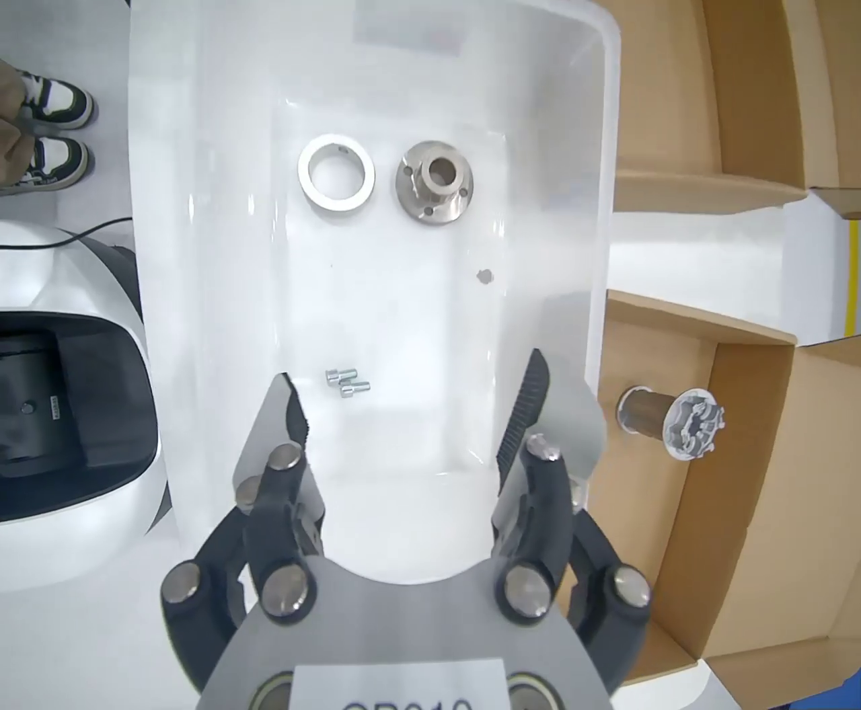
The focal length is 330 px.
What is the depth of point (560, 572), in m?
0.06
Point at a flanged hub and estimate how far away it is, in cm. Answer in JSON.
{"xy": [436, 184], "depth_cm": 21.8}
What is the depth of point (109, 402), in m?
0.46
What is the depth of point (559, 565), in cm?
6.5
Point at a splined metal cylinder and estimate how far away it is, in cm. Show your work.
Location: (673, 415)
Endpoints: (668, 453), (670, 395)
Size in the image = sqrt((670 - 668)**2 + (453 - 395)**2) = 58 px
True size ~ 4.5 cm
Distance from the camera = focal length * true size / size in the image = 330 * 4.5 / 58 = 25.6 cm
